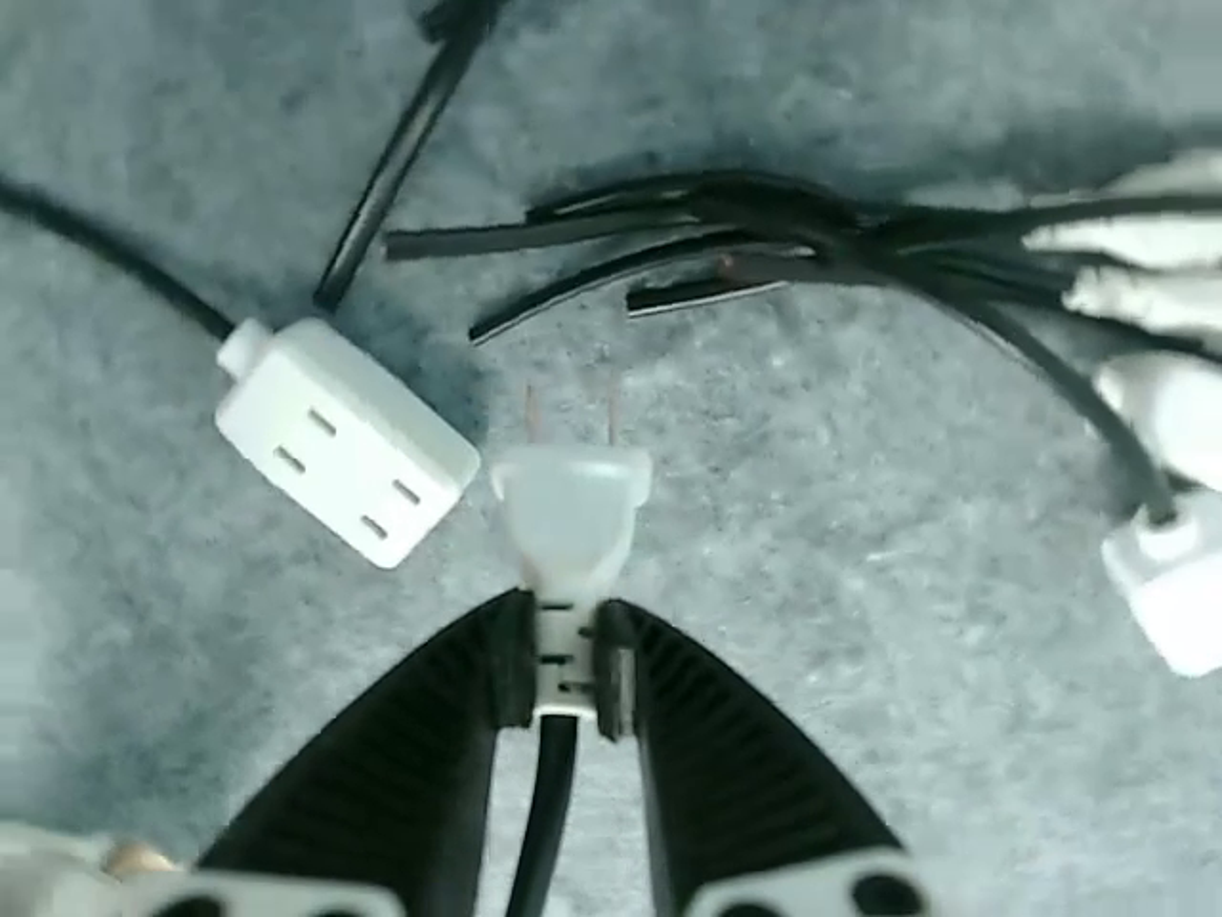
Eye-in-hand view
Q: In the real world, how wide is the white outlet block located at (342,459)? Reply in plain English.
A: 33 mm
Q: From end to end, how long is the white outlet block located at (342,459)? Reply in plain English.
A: 57 mm end to end.
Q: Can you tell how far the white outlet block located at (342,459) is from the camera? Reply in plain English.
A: Roughly 179 mm.
